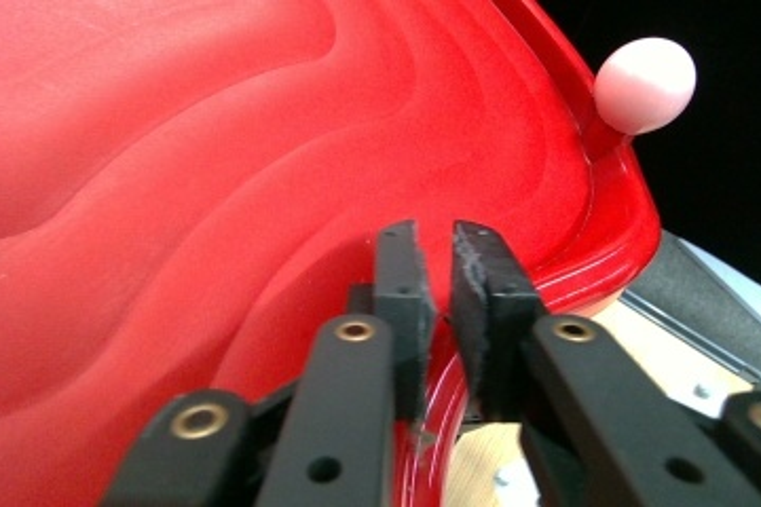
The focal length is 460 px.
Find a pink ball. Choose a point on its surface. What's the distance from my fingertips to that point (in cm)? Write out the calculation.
Where the fingertips would meet: pixel (430, 261), depth ≈ 11.2 cm
Pink ball: pixel (645, 85), depth ≈ 15.9 cm
Forward = object depth − fingertip depth = 15.9 − 11.2 = 4.7 cm
Right of the fingertips ≈ 8.0 cm
Down from the fingertips ≈ -6.1 cm
Straight-line distance = √(forward² + right² + down²) = √(4.7² + 8.0² + (-6.1)²) = 11.1 cm
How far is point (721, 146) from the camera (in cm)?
103.6
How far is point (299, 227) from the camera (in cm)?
11.6
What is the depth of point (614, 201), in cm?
16.8
